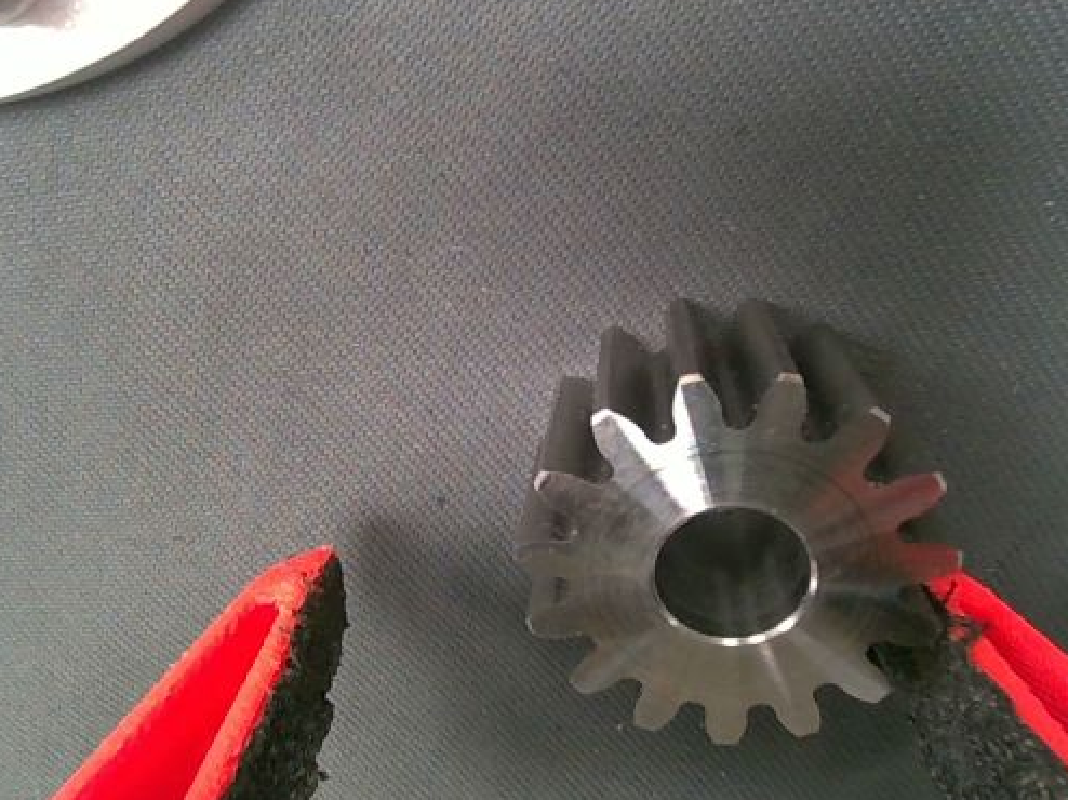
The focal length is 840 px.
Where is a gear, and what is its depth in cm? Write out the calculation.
Pixel: (712, 532)
Opposite edges: (538, 464), (921, 582)
Size in pixels = sqrt((921 - 538)^2 + (582 - 464)^2) = 401 px
Physical size: about 3.8 cm
Depth = focal length * physical size / size in pixels = 840 * 3.8 / 401 = 8.0 cm
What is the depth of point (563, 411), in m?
0.090
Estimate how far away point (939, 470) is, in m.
0.097
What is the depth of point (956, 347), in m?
0.092
